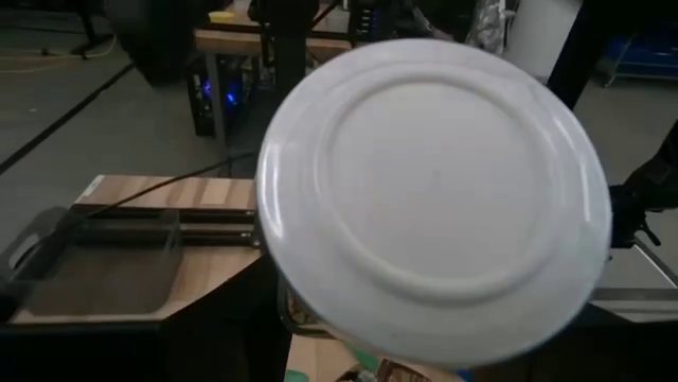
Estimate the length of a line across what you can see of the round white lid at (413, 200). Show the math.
Actual size: about 4.4 cm
Edges: (255, 177), (610, 230)
Size in the image = sqrt((610 - 255)^2 + (230 - 177)^2) = 359 px
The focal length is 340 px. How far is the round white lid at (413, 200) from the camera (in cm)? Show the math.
Depth = focal length * actual size / size in the image = 340 * 4.4 / 359 = 4.2 cm
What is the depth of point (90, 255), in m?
0.542
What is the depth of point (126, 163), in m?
2.285
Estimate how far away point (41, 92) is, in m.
3.073
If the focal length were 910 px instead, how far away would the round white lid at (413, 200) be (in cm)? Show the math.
Depth = focal length * actual size / size in the image = 910 * 4.4 / 359 = 11.2 cm
